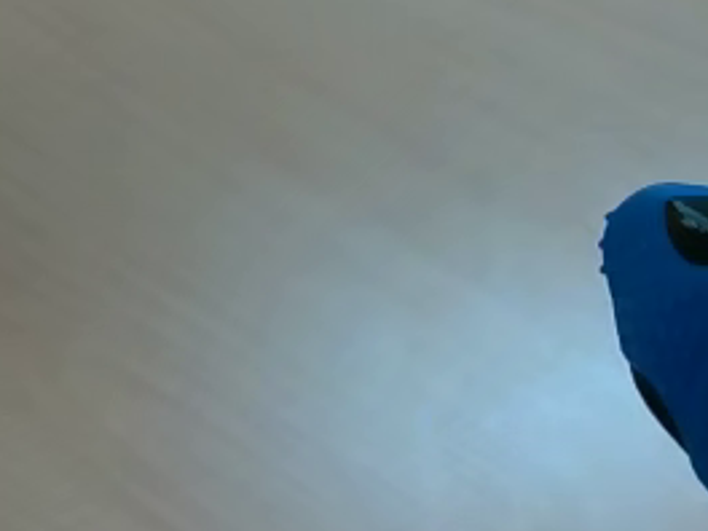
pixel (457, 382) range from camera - 30.9 centimetres
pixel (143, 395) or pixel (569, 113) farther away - pixel (569, 113)
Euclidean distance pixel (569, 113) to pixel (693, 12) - 7.1 centimetres
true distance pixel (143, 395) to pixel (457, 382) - 9.0 centimetres
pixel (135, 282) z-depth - 30.3 centimetres
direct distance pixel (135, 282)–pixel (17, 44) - 9.1 centimetres
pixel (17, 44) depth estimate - 32.7 centimetres
